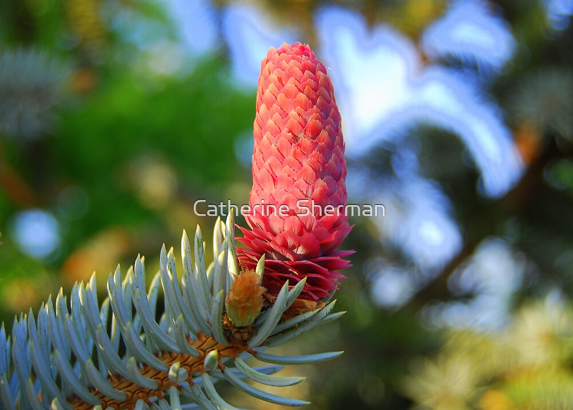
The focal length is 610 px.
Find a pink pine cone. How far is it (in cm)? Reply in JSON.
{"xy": [296, 175], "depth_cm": 11.8}
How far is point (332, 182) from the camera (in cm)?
11.9
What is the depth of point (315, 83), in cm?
12.1
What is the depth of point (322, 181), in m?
0.118
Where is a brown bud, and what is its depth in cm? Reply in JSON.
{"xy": [244, 299], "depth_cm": 10.8}
